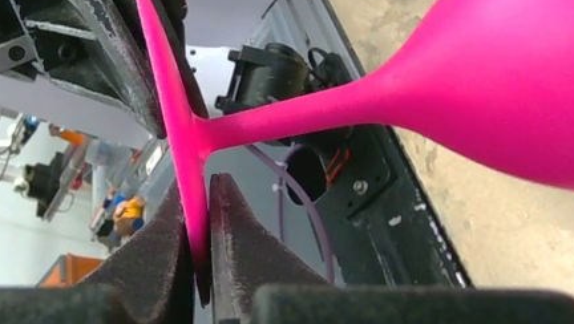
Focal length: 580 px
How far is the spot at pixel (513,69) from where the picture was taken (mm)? Around 126mm.
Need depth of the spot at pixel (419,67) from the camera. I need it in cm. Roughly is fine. Around 13cm.
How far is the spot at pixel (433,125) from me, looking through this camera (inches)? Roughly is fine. Around 5in.
